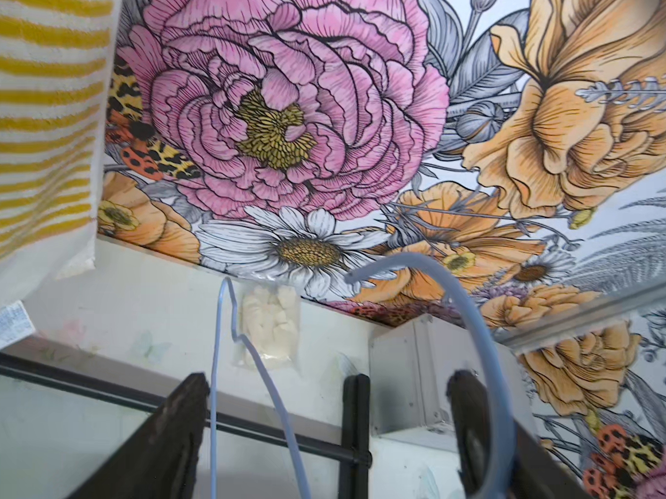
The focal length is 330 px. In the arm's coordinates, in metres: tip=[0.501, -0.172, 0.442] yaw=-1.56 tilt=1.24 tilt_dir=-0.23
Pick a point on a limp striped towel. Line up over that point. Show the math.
Limp striped towel: pixel (20, 205)
Going straight down, the gripper lands at: (120, 471)
Gap right in the picture ≈ -0.133 m
Gap up in the picture ≈ 0.108 m
Picture right, in the arm's axes = (cos(yaw), sin(yaw)) = (cos(-1.56), sin(-1.56)) = (0.011, -1.000)
Picture up, in the arm's axes = (-sin(yaw), cos(yaw)) = (1.000, 0.011)
Move = gap right × picture right + gap up × picture up = -0.133 × (0.011, -1.000) + 0.108 × (1.000, 0.011) = (0.107, 0.134) m
New position = tip + move = (0.501, -0.172) + (0.107, 0.134) = (0.608, -0.038) m
Length of the move = √(0.107² + 0.134²) = 0.171 m
Lined up before the move (within 0.02 m)? 0.171 ≥ 0.02, so no
